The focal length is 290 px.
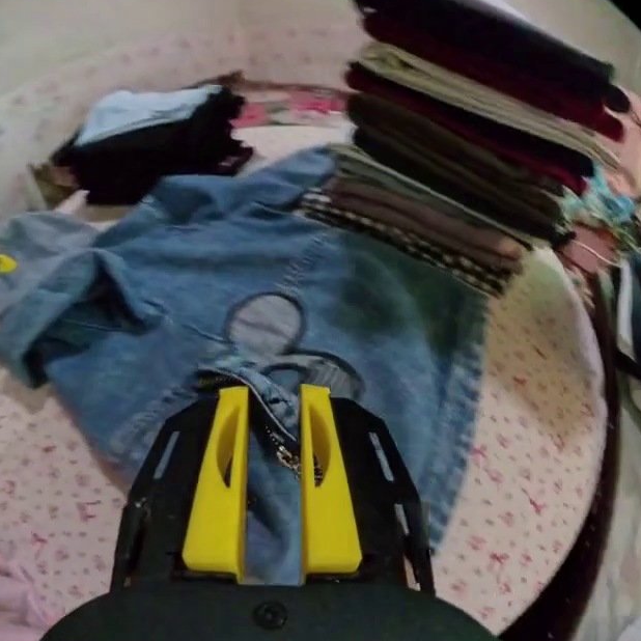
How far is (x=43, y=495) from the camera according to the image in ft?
0.66

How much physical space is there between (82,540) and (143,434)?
0.15 metres

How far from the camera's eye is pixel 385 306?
1.257 ft

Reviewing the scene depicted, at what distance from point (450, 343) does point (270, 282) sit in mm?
258

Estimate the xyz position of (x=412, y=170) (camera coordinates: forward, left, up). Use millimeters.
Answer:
(407, -139, 224)

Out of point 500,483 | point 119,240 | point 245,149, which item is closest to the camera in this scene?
point 500,483

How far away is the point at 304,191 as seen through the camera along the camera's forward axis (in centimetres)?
55.8

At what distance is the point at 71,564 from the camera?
0.519ft

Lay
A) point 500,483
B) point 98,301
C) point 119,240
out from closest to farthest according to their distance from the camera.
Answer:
point 500,483, point 98,301, point 119,240

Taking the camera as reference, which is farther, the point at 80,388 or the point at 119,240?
the point at 119,240

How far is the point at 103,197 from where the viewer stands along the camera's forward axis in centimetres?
58.4

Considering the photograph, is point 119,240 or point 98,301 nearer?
point 98,301

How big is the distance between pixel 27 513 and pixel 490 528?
0.57m

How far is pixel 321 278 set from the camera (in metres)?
0.42

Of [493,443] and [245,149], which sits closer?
[493,443]

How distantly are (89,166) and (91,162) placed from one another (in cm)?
1.6

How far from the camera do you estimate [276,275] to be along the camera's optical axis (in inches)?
16.60

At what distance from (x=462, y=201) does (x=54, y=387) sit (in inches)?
26.06

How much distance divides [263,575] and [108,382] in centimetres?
29.5

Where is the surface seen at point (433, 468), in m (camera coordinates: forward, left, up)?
(0.267, -0.123, -0.144)

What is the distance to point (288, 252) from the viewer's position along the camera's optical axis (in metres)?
0.44

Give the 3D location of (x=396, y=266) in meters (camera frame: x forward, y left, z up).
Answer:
(0.429, -0.112, 0.082)

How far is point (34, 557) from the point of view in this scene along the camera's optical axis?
0.15 metres
